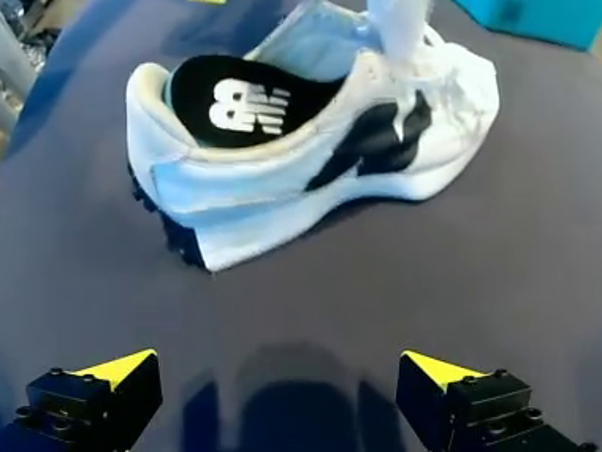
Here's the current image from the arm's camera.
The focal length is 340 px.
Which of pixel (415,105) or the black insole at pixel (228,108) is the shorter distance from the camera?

The black insole at pixel (228,108)

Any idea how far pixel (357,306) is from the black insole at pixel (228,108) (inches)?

5.4 inches

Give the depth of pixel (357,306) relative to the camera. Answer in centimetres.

20.2 centimetres

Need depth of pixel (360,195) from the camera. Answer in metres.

0.225 metres

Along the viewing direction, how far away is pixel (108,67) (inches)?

12.6 inches

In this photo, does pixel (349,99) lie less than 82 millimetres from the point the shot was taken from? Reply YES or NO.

NO

